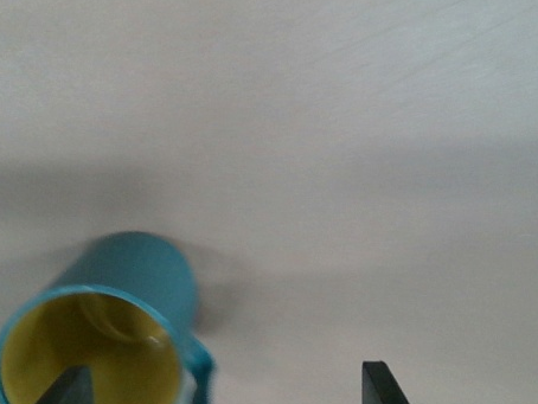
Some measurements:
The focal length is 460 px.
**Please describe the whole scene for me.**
A blue-green mug with a yellow inside is at the lower left, on a pale, mostly empty surface. Dark gripper tips show at the bottom edge, and soft shadows fall across the surface. The picture is a little blurry.

**How far forward along the tool axis does the teal cup near 120,327 sit relative to the gripper's fingertips (millimetres)?**
128

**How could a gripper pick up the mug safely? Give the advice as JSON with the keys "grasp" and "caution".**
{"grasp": "close the jaws gently on the rim wall or around the handle", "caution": "it could roll or slip, so approach slowly and avoid squeezing hard"}

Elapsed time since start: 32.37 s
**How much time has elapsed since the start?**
The elapsed time is 32.37 s.

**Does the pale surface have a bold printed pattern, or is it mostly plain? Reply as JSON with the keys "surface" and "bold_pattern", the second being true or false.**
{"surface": "mostly plain with soft shadows", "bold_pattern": false}

